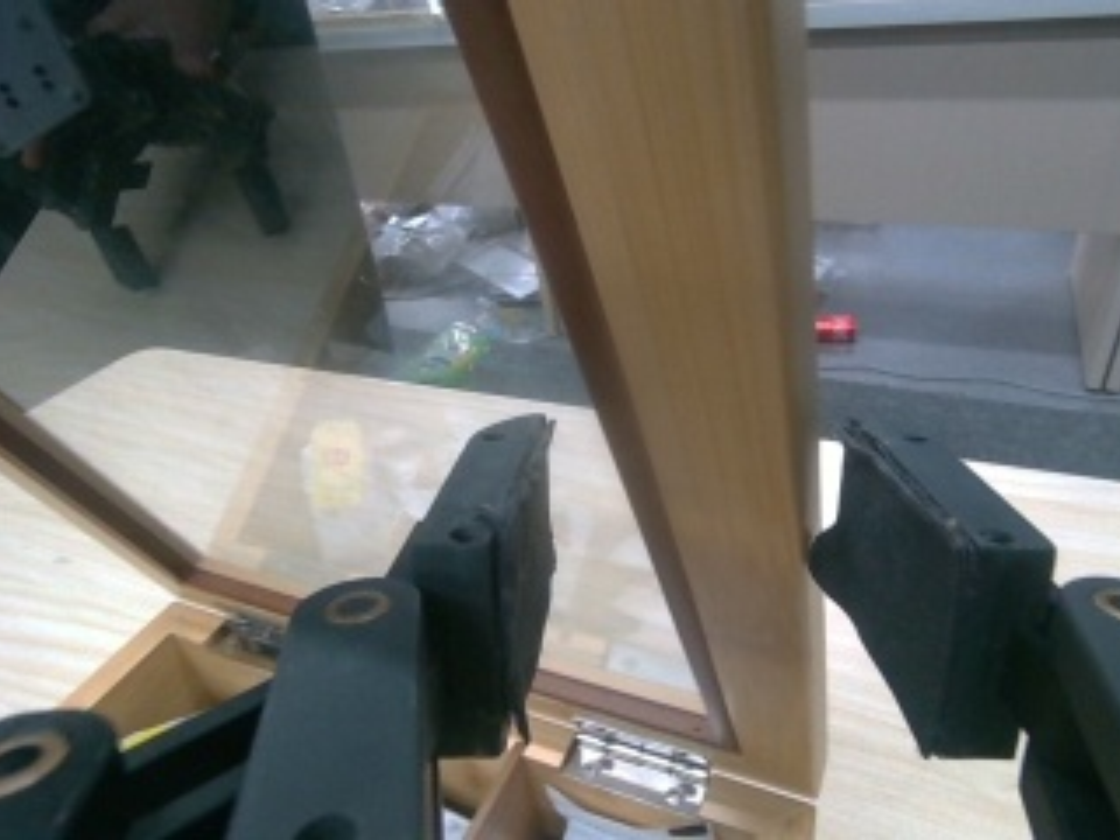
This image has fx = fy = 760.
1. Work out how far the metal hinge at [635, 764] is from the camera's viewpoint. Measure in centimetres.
~20.3 centimetres.
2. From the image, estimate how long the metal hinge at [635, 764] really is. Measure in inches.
~1.5 inches.
